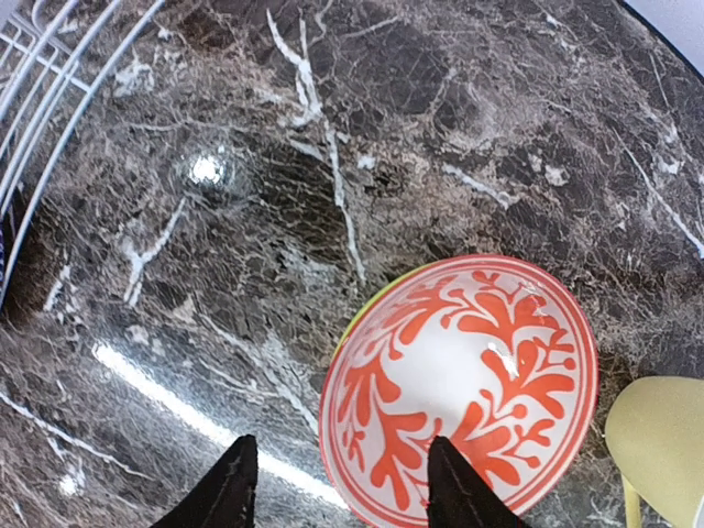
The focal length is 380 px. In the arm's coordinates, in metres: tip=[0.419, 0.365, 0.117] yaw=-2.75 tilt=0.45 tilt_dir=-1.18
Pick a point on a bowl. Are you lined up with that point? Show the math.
Bowl: pixel (473, 351)
Going straight down, the gripper lands at: (343, 409)
Error right in the picture: about 0.055 m
Error up in the picture: about 0.015 m
Picture right, in the arm's axes = (cos(yaw), sin(yaw)) = (cos(-2.75), sin(-2.75)) = (-0.924, -0.382)
Picture up, in the arm's axes = (-sin(yaw), cos(yaw)) = (0.382, -0.924)
Move = error right * picture right + error up * picture up = 0.055 * (-0.924, -0.382) + 0.015 * (0.382, -0.924) = (-0.045, -0.035) m
Goal = tip + move = (0.419, 0.365) + (-0.045, -0.035) = (0.374, 0.330) m
Distance to move = sqrt((-0.045)^2 + (-0.035)^2) = 0.057 m
Lined up (within 0.02 m)? 0.057 >= 0.02, so no
